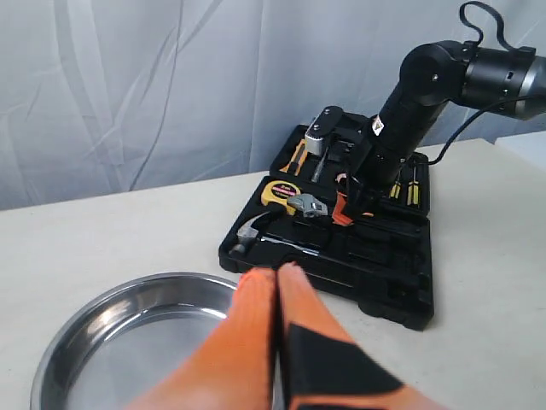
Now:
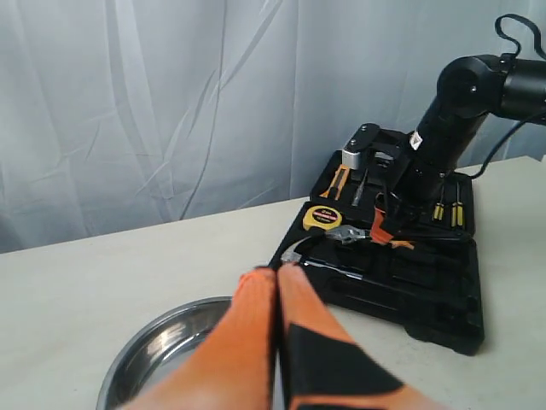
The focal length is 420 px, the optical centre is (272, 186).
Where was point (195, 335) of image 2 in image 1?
[143, 312]
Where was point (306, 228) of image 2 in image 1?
[264, 203]
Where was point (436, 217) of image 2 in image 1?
[392, 195]
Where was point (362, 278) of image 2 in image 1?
[318, 254]
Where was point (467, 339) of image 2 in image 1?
[416, 315]
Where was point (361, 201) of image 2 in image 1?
[321, 177]
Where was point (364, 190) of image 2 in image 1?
[324, 166]
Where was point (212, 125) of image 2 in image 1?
[169, 89]
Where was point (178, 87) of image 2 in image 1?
[131, 45]
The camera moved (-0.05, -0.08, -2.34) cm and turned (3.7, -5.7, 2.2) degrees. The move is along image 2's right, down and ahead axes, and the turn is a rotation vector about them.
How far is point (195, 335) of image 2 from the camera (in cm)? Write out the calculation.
In image 1: (143, 312)
Lens distortion: small
Without the rotation = (143, 312) rotated by (-3.7, 5.7, -2.2) degrees = (191, 343)
Disparity in y = 343 − 335 = 8 px, too small to triangulate
Depth ≈ 49.6 cm
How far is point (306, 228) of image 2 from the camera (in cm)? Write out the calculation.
In image 1: (264, 203)
Lens distortion: small
Without the rotation = (264, 203) rotated by (-3.7, 5.7, -2.2) degrees = (307, 230)
Disparity in y = 230 − 228 = 2 px, too small to triangulate
Depth ≈ 66.0 cm
